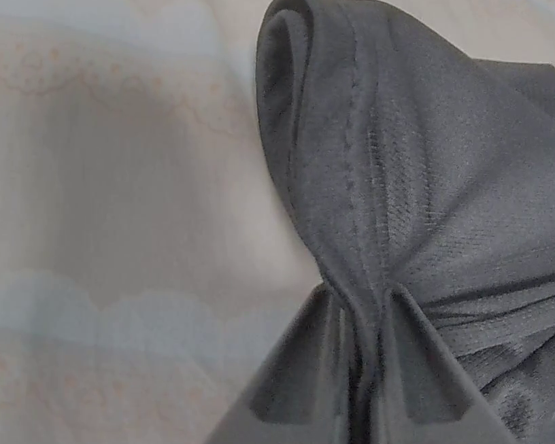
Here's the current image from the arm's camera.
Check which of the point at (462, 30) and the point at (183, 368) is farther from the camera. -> point at (462, 30)
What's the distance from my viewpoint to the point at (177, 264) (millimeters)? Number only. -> 87
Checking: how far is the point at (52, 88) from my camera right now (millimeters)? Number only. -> 82
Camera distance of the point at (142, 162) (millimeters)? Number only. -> 86
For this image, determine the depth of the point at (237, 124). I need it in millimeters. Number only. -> 91
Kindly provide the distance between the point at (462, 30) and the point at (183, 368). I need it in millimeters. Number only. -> 144
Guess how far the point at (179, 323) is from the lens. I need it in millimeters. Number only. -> 87
